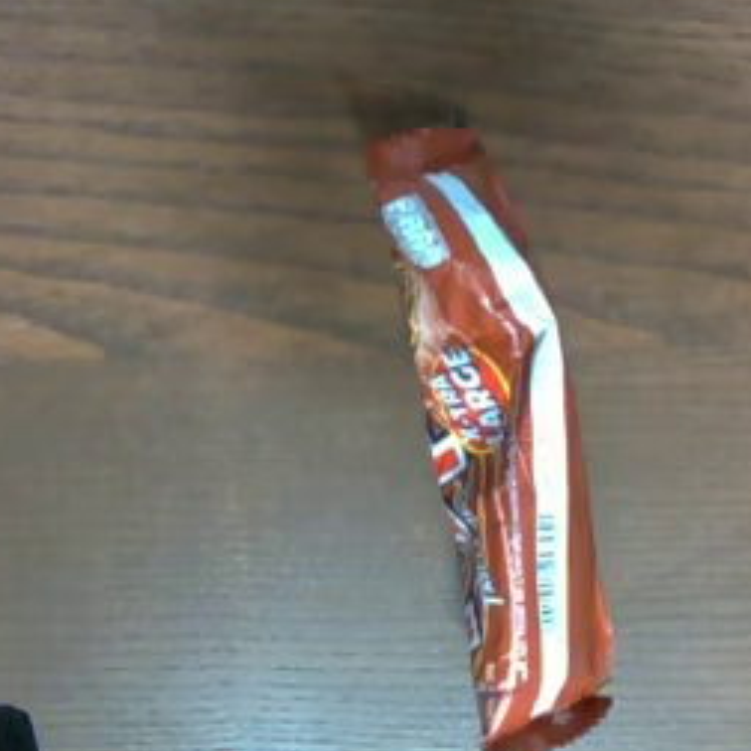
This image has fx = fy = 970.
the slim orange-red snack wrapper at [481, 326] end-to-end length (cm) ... 18.6
